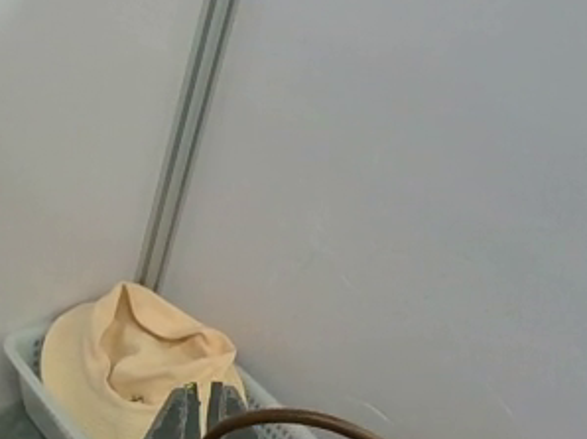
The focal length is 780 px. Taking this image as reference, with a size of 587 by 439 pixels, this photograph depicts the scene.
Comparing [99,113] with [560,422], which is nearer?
[560,422]

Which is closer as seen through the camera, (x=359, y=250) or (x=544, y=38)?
(x=544, y=38)

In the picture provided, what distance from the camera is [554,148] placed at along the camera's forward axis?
2.430 ft

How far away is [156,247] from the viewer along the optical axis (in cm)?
102.7

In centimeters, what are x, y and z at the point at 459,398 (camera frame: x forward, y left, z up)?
(82.4, -17.5, -19.1)

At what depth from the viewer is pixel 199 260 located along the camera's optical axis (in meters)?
1.01

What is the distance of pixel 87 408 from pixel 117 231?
9.73 inches

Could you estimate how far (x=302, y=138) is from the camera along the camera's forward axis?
0.89m

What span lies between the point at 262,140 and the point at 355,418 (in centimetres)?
34.4

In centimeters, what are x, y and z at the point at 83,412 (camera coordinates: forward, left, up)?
(81.7, 23.2, -21.2)

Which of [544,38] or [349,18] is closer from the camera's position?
[544,38]

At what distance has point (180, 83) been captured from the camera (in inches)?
37.22

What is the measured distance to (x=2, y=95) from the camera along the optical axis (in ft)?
2.45

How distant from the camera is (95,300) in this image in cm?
99.7

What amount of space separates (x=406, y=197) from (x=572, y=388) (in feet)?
0.82

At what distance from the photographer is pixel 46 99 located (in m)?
0.79

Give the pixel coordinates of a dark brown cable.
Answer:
[361,438]

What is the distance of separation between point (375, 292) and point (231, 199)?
0.22m
